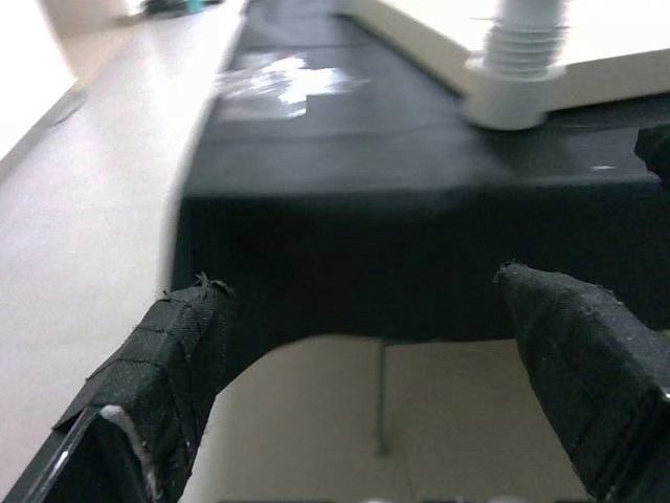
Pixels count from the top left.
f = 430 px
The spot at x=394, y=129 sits 282 millimeters from the camera.
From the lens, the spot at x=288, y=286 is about 246 millimeters away.
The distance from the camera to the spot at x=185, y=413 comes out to 76 millimeters.
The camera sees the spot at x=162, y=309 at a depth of 81 millimeters.
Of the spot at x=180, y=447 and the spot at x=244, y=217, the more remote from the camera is the spot at x=244, y=217.
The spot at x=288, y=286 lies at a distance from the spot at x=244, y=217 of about 48 millimeters.
